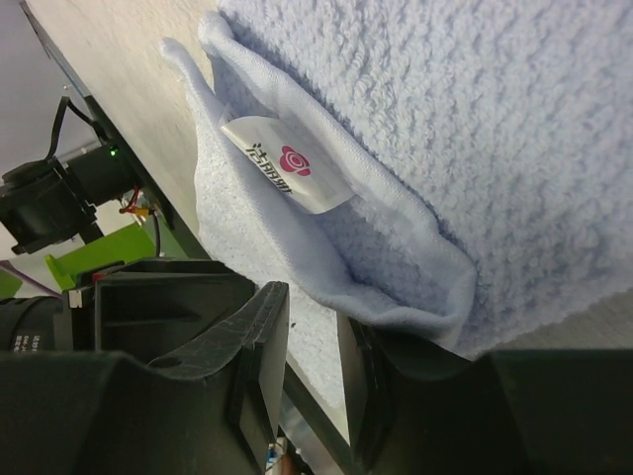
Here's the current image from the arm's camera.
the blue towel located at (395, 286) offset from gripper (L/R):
2.6 cm right
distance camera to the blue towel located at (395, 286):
11.1 cm
